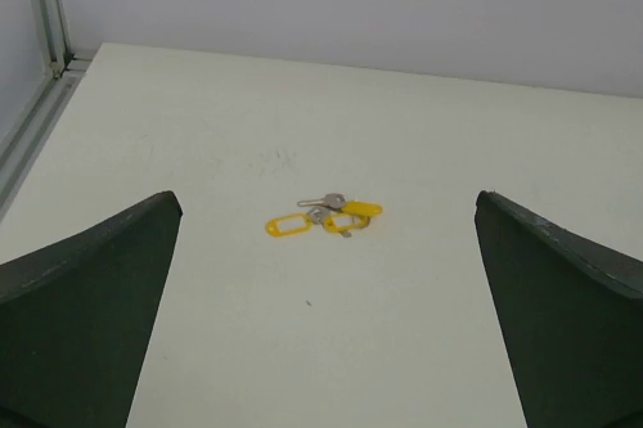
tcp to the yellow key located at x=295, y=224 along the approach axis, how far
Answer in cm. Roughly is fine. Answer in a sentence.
The fingertips would come level with the yellow key located at x=295, y=224 after a forward move of 19 centimeters.

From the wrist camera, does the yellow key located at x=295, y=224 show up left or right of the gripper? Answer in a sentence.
From the hand's current position, the yellow key located at x=295, y=224 is to the left.

